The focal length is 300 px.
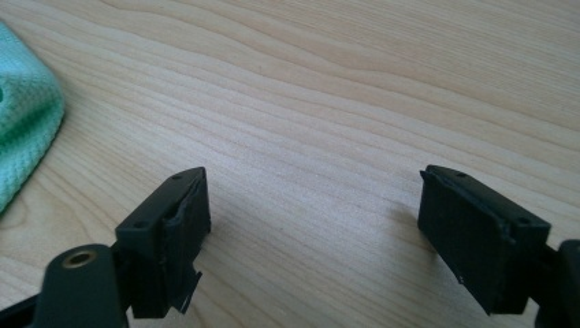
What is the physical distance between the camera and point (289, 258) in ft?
0.321

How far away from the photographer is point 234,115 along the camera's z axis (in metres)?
0.128

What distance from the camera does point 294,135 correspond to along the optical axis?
122mm

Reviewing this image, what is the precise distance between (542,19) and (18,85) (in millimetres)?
243

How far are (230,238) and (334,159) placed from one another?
0.049 meters

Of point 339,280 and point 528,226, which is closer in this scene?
point 528,226

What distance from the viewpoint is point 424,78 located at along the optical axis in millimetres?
138

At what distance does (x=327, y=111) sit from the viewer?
0.129 meters

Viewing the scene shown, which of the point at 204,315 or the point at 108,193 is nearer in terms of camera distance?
the point at 204,315

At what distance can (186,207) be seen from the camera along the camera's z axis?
0.071m

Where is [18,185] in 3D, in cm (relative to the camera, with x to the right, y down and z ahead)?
(-10.0, 0.8, 10.9)

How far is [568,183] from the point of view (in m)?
0.110

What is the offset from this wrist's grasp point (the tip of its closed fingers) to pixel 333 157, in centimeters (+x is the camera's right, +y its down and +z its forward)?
(0.8, -0.9, 0.5)

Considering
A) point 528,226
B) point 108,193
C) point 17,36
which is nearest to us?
point 528,226

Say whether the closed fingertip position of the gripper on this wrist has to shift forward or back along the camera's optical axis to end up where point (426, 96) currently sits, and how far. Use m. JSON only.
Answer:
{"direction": "forward", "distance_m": 0.020}

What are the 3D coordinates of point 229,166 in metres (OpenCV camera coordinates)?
(-0.023, 0.001, 0.115)

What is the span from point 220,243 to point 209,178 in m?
0.026

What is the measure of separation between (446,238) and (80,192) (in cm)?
12.4

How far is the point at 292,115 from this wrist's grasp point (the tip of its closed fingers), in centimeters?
3.2

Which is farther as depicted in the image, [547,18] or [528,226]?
[547,18]

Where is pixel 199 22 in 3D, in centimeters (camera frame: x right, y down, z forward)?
(-4.9, -7.6, 16.0)

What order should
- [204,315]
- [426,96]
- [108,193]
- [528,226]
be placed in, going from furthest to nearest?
1. [426,96]
2. [108,193]
3. [204,315]
4. [528,226]

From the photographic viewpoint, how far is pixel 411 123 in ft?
0.410

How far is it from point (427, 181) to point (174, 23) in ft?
0.490

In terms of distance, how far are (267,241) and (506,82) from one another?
5.12 inches

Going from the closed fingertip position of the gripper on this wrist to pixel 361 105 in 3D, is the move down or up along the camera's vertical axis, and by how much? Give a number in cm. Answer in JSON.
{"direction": "up", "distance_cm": 3.2}

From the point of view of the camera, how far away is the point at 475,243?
0.220 ft
